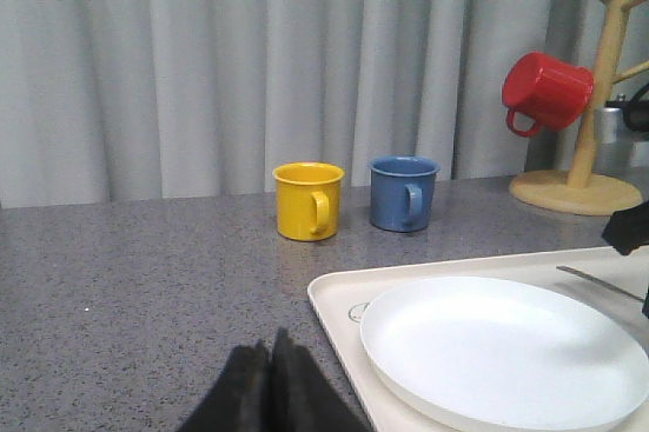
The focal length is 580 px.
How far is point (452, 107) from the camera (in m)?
0.789
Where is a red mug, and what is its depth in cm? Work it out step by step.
Location: (545, 88)
Edges: (504, 84), (582, 112)
Size in pixels = sqrt((582 - 504)**2 + (112 - 84)**2) = 83 px
Physical size ~ 9.5 cm
Depth = focal length * physical size / size in pixels = 580 * 9.5 / 83 = 66.4 cm
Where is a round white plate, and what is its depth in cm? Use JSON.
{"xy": [501, 359], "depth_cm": 41.8}
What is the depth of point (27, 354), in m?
0.435
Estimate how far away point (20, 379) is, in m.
0.407
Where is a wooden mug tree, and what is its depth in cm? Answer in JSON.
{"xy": [576, 191], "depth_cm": 73.4}
